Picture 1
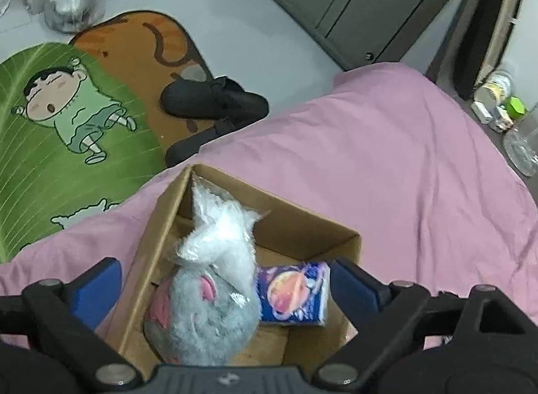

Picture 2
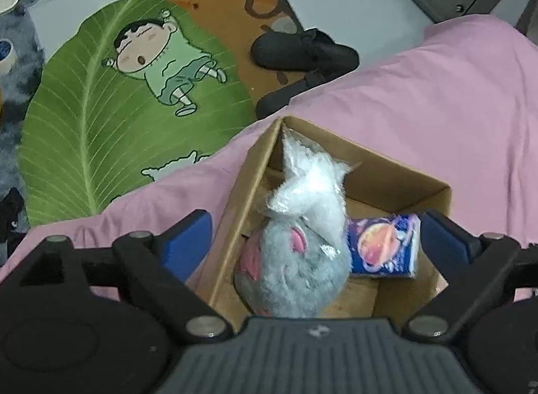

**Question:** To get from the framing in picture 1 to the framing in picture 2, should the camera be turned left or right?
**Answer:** Left

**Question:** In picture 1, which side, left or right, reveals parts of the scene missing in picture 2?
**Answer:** Right

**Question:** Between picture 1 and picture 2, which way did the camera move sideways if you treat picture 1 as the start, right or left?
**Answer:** Left

